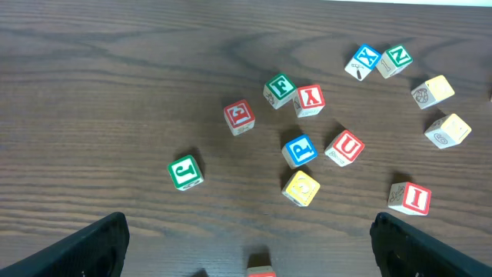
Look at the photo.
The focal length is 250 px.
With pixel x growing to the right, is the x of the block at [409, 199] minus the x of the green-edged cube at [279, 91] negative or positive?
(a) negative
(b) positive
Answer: (b)
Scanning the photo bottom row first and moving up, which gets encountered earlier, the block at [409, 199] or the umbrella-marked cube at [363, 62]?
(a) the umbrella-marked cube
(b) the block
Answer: (b)
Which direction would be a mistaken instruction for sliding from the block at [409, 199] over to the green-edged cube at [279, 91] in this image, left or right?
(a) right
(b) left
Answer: (a)
